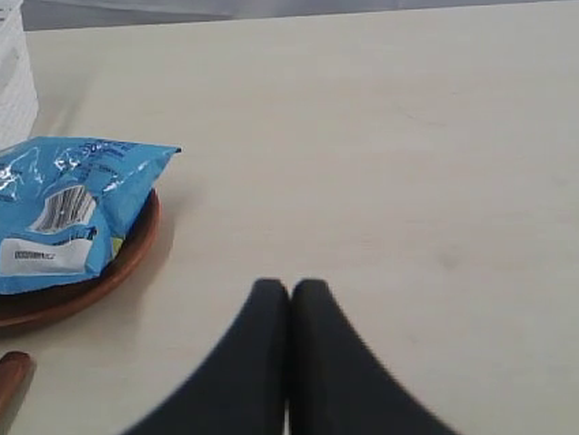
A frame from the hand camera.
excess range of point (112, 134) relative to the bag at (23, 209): 16cm
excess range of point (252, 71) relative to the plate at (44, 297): 23cm
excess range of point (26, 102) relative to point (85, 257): 19cm
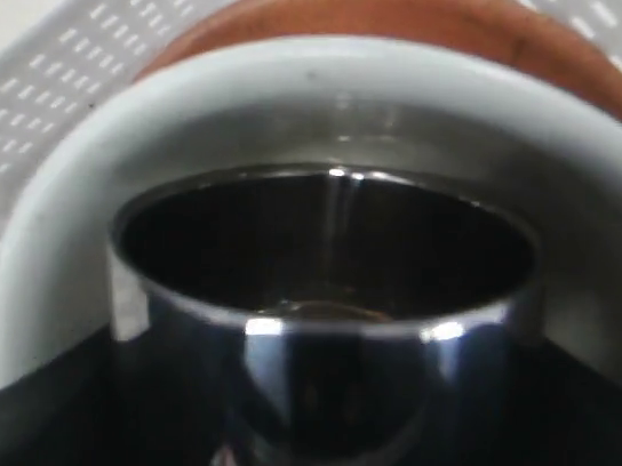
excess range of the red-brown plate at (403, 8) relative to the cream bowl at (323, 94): 4cm
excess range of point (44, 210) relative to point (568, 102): 2cm
